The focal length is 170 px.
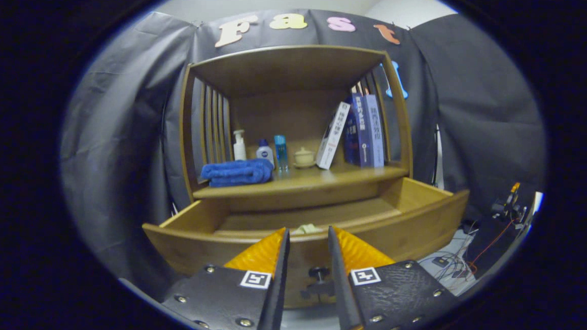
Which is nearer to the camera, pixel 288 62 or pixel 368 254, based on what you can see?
pixel 368 254

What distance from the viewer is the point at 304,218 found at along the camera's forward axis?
396 mm

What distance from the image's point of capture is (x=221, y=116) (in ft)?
1.82

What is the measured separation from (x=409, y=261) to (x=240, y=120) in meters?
0.72

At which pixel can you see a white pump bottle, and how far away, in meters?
[239,145], 0.588 meters

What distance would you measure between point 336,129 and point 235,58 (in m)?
0.39

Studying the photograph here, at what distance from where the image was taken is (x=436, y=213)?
0.478 feet

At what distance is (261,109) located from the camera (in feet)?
2.15

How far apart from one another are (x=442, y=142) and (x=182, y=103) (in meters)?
1.26

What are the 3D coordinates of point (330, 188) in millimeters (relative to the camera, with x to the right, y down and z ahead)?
(75, 55, 333)

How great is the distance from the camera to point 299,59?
0.38 metres

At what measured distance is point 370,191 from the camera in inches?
18.10

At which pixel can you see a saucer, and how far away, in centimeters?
(304, 157), 57.1 centimeters

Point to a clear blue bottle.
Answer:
(281, 152)

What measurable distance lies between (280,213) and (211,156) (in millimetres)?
279

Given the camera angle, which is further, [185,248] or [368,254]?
[185,248]

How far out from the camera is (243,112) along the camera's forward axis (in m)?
0.66

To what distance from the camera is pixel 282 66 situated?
41.1 centimetres

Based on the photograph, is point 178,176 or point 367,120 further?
point 178,176

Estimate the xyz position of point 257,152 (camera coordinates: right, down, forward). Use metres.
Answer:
(-0.132, -0.054, 0.605)
